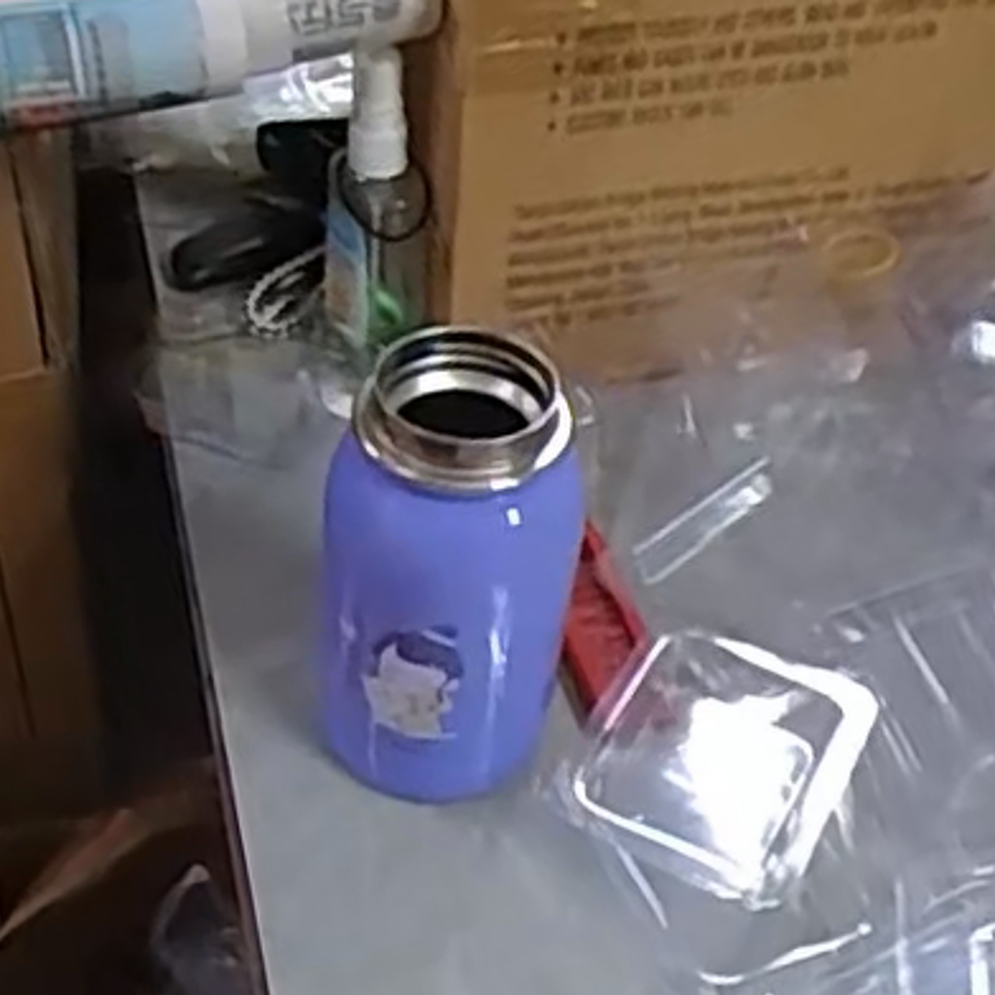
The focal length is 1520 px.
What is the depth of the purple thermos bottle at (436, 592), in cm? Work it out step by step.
Edge pixels: (457, 325), (448, 801)
Actual size ≈ 14.2 cm
Apparent size = √((457 - 448)² + (801 - 325)²) = 476 px
Distance = focal length × actual size / apparent size = 1520 × 14.2 / 476 = 45.3 cm
